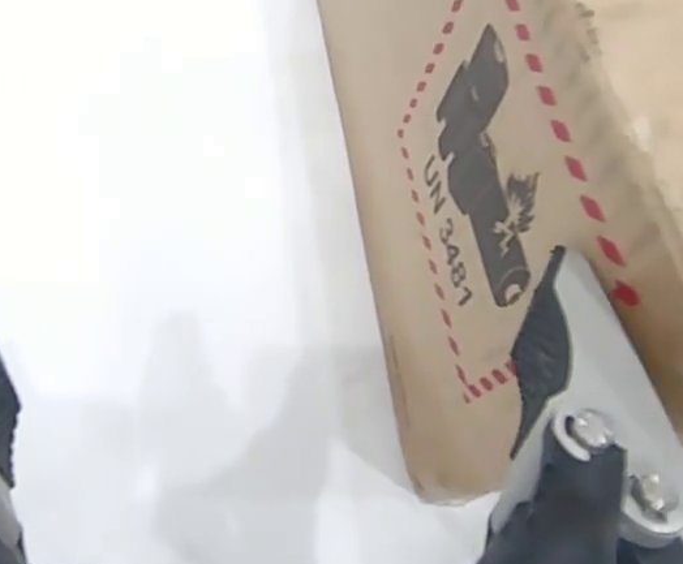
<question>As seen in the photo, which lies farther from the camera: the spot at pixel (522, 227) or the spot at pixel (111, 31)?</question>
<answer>The spot at pixel (111, 31), I'd say.</answer>
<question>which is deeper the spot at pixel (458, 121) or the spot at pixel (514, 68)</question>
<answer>The spot at pixel (458, 121) is the farther one.</answer>
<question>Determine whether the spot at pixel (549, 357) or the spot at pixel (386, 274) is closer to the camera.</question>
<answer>The spot at pixel (549, 357), it seems.</answer>
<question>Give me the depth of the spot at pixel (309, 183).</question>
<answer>The depth is 10.8 inches.</answer>
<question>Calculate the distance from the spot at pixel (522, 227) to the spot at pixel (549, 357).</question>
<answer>~1.6 inches</answer>
